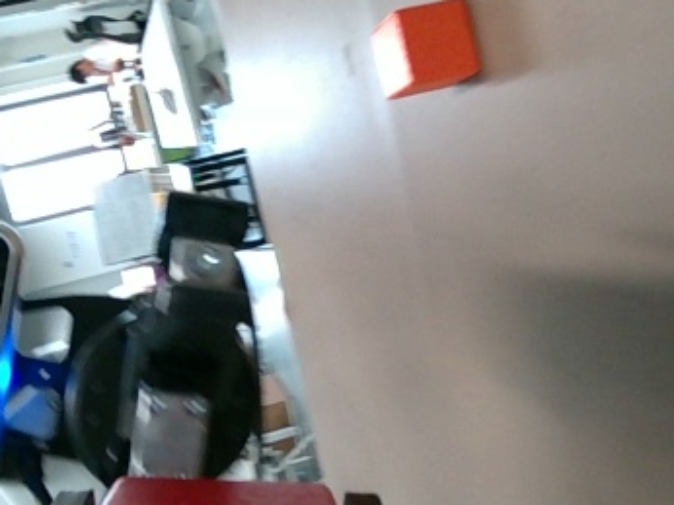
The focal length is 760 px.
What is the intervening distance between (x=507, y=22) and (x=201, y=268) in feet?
0.86

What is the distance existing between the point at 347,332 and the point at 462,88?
49.6 cm

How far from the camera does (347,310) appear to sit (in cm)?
92.6

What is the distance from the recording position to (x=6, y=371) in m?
0.30

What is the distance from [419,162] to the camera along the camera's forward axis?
1.984 feet

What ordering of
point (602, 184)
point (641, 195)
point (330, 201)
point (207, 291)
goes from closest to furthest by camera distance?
point (207, 291), point (641, 195), point (602, 184), point (330, 201)

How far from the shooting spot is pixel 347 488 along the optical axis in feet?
3.83

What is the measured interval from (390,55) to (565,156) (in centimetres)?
13.4

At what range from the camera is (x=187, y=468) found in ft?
0.85

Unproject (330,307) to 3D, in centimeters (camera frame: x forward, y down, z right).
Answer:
(99.6, 7.2, -1.0)

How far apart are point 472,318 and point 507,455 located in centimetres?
10.7

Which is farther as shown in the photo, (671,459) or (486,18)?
(486,18)

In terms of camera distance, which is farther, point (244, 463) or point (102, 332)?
point (102, 332)

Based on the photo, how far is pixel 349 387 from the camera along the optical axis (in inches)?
39.56

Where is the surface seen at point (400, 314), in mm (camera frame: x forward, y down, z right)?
(743, 61, 60)

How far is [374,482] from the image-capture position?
99.9cm

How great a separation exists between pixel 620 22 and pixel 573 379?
213 millimetres

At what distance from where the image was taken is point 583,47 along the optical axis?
1.235 feet

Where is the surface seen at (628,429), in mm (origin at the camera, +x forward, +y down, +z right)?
(423, 97, 158)

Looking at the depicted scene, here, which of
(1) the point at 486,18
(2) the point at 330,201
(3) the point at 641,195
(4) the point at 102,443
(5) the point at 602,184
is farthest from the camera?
(2) the point at 330,201

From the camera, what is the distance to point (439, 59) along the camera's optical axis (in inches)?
18.34

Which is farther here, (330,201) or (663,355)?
(330,201)

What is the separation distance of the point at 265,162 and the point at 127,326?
915 mm
